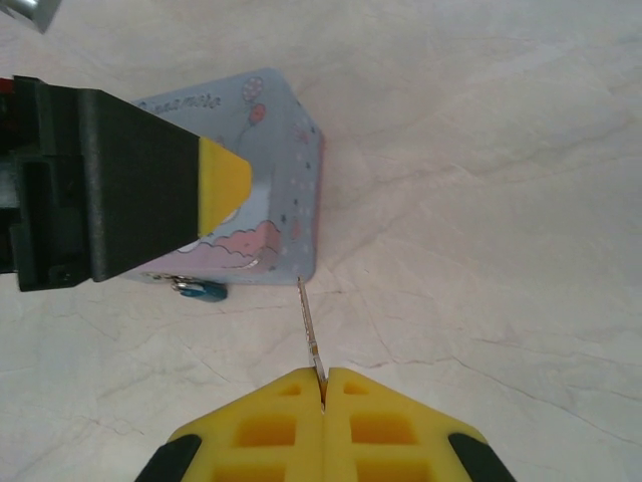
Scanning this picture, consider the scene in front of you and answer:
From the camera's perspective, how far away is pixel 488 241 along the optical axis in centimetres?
24.0

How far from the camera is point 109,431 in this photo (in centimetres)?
31.8

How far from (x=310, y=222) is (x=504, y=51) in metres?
0.176

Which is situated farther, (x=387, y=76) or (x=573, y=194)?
(x=387, y=76)

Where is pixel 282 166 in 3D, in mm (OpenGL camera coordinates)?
(-20, 46, -236)

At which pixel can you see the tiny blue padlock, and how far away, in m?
(201, 289), 0.283 m

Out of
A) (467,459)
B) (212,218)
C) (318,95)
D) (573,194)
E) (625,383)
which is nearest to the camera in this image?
(467,459)

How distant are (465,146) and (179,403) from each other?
0.279 m

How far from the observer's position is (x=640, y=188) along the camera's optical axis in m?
0.215

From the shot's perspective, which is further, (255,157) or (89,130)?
(255,157)

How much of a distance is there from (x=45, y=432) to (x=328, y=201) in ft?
1.060

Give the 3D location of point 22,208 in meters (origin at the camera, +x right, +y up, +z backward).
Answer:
(-0.086, 0.010, -0.114)

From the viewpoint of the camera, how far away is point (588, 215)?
0.729 feet

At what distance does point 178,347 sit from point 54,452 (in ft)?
0.500

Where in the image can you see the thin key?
[310, 323]

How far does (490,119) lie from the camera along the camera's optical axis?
0.258m

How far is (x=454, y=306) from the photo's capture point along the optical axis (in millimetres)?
239

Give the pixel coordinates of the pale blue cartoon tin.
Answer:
(281,171)

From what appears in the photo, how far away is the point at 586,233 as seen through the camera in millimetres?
220

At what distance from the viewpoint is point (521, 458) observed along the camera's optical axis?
0.207 m
